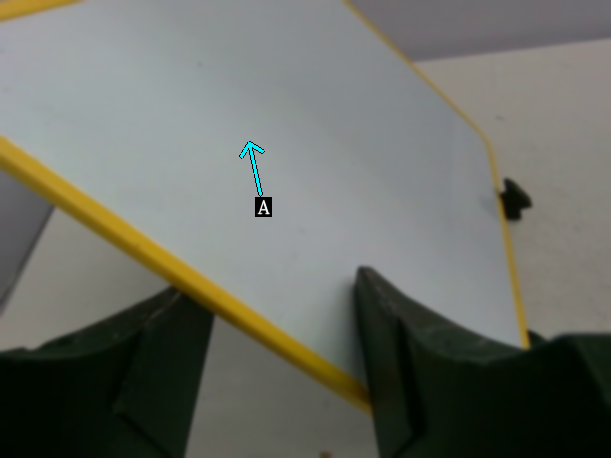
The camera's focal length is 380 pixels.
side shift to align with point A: left 1.4 cm
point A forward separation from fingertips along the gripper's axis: 3.7 cm
